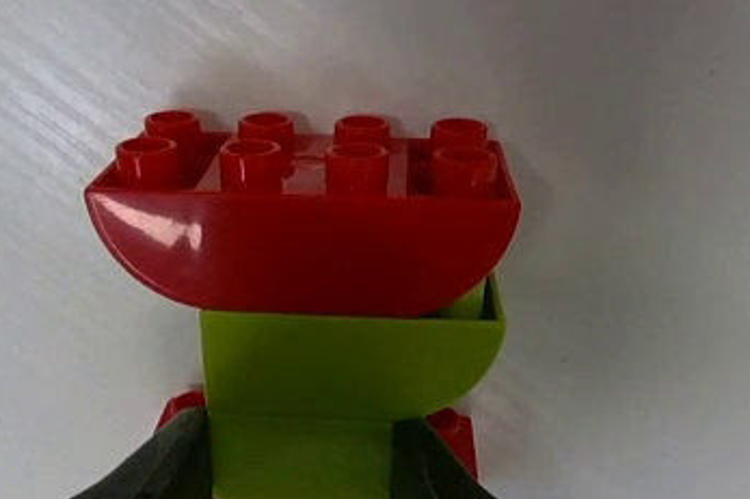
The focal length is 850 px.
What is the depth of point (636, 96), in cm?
14.0
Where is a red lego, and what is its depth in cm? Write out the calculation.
Location: (362, 221)
Edges: (89, 209), (517, 219)
Apparent size = √((517 − 89)² + (219 − 209)²) = 428 px
Actual size ≈ 6.2 cm
Depth = focal length × actual size / apparent size = 850 × 6.2 / 428 = 12.3 cm
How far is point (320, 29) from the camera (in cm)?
13.9
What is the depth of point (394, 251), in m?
0.12
